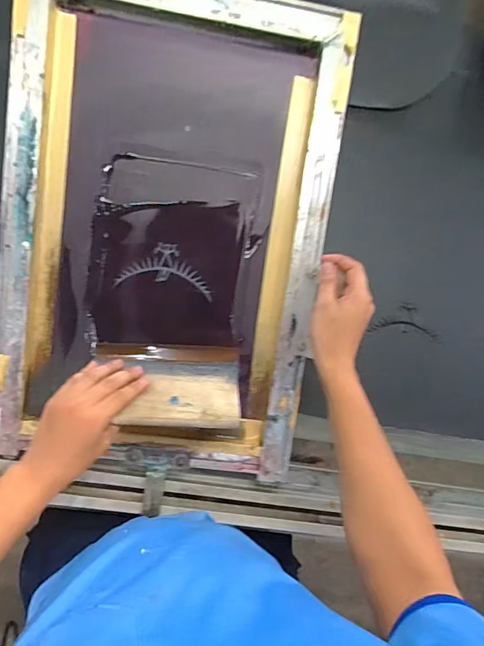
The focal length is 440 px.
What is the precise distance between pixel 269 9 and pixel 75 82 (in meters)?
0.244

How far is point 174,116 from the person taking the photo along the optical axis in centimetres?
57.0

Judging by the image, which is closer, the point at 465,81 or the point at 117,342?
the point at 117,342

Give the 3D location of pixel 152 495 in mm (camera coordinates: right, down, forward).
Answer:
(-119, 228, 551)

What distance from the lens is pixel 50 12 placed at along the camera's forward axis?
0.525 m

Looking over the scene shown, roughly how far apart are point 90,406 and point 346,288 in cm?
32.1

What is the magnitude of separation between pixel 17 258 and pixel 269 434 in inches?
15.38

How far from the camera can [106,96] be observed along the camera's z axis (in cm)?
55.0

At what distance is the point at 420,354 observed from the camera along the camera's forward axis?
687 millimetres

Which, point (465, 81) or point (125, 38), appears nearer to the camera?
point (125, 38)

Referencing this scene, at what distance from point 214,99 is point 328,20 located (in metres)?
0.156

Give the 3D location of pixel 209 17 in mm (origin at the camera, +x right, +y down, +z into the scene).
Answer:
(-39, -351, 546)

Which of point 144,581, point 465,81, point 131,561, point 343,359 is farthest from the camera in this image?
point 465,81

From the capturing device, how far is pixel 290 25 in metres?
0.553

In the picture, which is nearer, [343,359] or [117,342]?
[343,359]

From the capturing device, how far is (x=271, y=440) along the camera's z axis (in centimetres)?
58.0

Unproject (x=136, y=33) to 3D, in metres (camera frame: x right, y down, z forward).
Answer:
(-0.125, -0.336, 0.545)

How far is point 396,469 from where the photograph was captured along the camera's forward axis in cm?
43.8

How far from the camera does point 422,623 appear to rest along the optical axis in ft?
1.040

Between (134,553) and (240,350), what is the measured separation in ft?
0.973

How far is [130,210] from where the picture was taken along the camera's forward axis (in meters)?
0.571

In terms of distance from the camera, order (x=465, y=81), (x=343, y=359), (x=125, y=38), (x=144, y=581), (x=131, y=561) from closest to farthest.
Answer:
(x=144, y=581) < (x=131, y=561) < (x=343, y=359) < (x=125, y=38) < (x=465, y=81)

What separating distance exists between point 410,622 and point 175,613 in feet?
0.606
